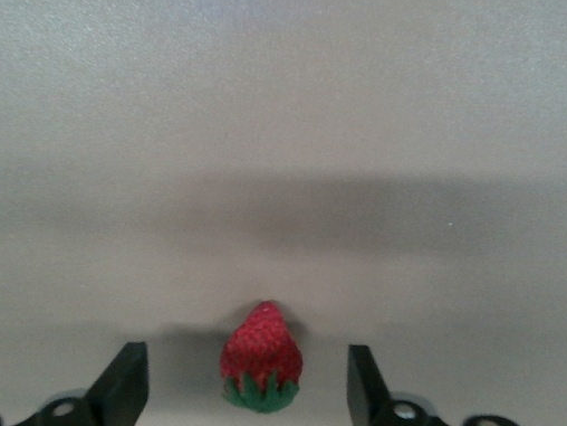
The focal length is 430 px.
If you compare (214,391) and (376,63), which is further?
(214,391)

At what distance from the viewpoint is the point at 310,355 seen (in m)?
0.182

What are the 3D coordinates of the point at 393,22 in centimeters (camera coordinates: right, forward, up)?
(4.0, 15.5, 6.9)

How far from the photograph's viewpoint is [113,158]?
160 millimetres

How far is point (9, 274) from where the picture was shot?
0.167 metres

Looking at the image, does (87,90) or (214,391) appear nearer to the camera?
(87,90)

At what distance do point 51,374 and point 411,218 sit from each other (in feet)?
0.524

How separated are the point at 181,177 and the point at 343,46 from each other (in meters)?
0.077

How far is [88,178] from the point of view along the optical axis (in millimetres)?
161

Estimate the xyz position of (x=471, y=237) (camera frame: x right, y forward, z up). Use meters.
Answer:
(0.076, 0.175, -0.010)

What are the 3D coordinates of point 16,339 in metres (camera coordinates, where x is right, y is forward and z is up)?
(-0.108, 0.173, -0.051)

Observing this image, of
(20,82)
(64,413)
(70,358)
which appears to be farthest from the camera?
(70,358)

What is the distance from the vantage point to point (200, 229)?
168mm

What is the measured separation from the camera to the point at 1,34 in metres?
0.148

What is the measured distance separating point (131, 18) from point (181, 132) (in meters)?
0.043

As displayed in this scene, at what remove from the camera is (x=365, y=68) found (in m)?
0.158

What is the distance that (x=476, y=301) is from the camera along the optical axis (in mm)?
182

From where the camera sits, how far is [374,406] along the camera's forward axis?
0.118 metres

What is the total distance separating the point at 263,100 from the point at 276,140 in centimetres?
1.5

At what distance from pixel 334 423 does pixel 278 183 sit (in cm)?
10.9

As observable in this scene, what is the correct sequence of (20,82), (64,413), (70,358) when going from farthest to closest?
(70,358)
(20,82)
(64,413)

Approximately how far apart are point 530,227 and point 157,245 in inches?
5.91

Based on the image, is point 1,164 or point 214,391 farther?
point 214,391
